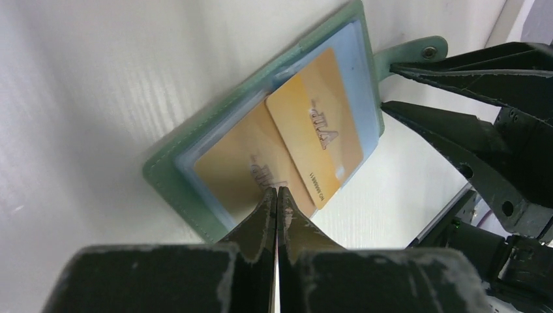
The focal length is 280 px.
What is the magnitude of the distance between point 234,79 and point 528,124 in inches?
6.61

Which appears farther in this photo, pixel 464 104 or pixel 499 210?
pixel 464 104

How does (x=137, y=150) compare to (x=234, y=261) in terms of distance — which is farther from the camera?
(x=137, y=150)

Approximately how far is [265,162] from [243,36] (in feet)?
0.20

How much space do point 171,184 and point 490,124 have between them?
0.693ft

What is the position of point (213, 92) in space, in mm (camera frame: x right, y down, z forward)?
(-31, -30, 129)

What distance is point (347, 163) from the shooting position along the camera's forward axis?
189mm

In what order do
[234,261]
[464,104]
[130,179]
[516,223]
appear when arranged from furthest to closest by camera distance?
[464,104]
[516,223]
[130,179]
[234,261]

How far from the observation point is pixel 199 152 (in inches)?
4.80

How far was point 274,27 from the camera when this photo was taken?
141mm

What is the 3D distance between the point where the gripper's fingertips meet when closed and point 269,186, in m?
0.006

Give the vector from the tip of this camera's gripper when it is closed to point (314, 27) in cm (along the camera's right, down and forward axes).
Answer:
(2.1, -9.2, 0.9)

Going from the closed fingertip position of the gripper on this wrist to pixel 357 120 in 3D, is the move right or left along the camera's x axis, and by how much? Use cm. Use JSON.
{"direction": "right", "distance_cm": 5.2}

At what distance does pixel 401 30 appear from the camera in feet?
0.70

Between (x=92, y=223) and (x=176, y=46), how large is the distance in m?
0.08

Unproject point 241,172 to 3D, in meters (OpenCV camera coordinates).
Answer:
(-0.019, 0.007, 0.137)

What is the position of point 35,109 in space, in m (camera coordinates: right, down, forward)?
(-0.080, -0.015, 0.091)

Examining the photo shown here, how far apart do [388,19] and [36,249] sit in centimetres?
23.4

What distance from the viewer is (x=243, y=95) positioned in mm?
139

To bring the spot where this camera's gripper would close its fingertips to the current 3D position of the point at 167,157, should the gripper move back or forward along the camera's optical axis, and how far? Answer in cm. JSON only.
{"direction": "back", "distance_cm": 2.9}

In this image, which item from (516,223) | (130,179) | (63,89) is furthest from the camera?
(516,223)

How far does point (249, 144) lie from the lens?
136 millimetres

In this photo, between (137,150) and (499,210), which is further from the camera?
(499,210)

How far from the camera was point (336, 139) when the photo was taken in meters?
0.18

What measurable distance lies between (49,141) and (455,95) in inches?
14.15

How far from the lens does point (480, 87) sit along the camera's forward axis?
0.495ft

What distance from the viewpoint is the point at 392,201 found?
27.9cm
